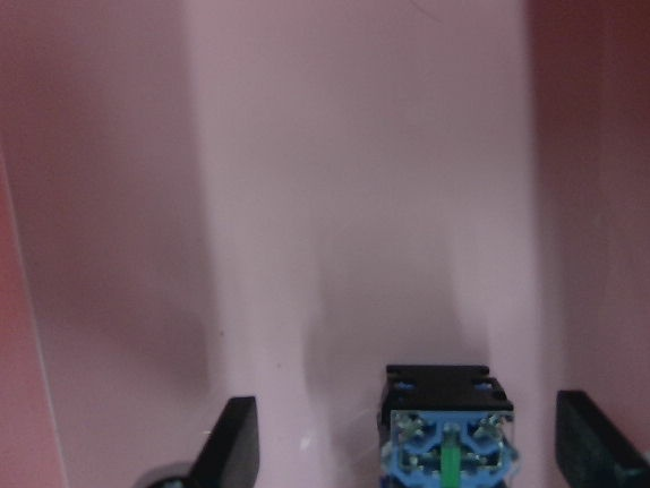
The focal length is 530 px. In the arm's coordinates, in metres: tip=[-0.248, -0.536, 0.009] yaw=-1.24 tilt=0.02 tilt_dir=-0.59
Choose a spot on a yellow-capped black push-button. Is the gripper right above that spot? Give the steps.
Yellow-capped black push-button: at (448, 434)
Spot straight below the gripper: (403, 408)
Gap right in the picture ≈ 0.010 m
Gap up in the picture ≈ 0.003 m
Picture right, in the arm's axes = (cos(yaw), sin(yaw)) = (cos(-1.24), sin(-1.24)) = (0.325, -0.946)
Picture up, in the arm's axes = (-sin(yaw), cos(yaw)) = (0.946, 0.325)
Move = gap right × picture right + gap up × picture up = 0.010 × (0.325, -0.946) + 0.003 × (0.946, 0.325) = (0.006, -0.008) m
Goal = tip + move = (-0.248, -0.536) + (0.006, -0.008) = (-0.242, -0.544) m
Length of the move = √(0.006² + (-0.008)²) = 0.010 m
Lined up (within 0.02 m)? 0.010 < 0.02, so yes
